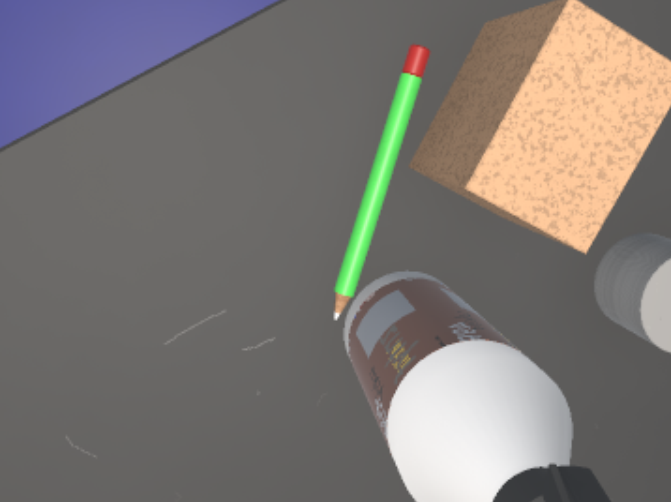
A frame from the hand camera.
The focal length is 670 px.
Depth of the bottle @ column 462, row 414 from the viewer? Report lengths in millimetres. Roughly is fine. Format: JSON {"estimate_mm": 226}
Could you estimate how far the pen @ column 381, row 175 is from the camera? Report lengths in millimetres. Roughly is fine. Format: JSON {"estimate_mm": 337}
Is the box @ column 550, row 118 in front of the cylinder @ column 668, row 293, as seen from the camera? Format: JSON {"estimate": true}
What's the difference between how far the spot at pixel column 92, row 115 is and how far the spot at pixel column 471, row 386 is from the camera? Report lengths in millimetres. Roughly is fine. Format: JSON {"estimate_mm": 90}
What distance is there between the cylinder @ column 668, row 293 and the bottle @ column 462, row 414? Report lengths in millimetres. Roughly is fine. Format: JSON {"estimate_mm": 169}
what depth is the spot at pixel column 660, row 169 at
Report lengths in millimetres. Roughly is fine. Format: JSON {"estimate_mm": 370}
